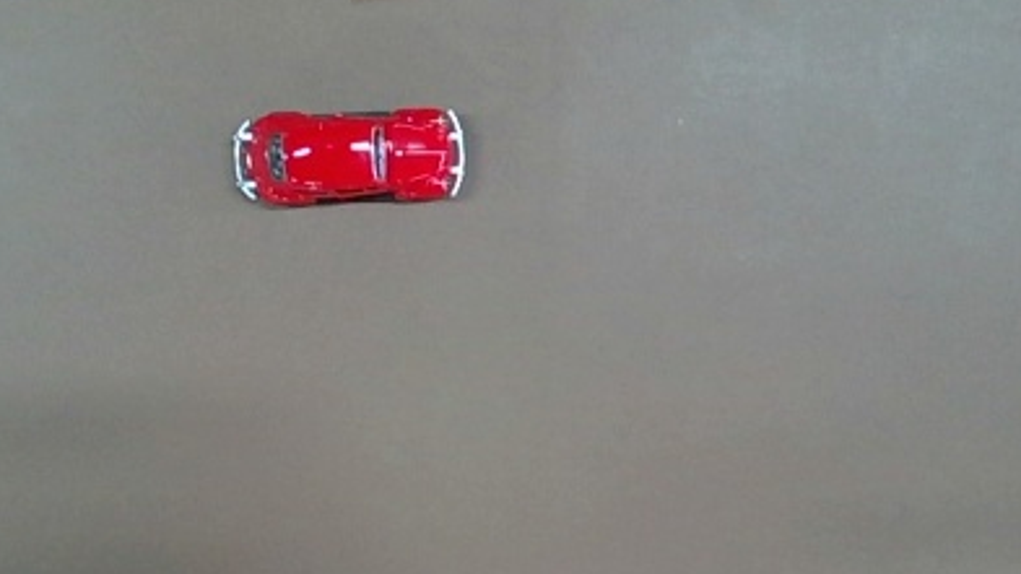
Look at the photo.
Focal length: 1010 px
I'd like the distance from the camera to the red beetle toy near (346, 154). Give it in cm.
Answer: 49.9
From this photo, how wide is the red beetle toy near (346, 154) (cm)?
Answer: 4.2
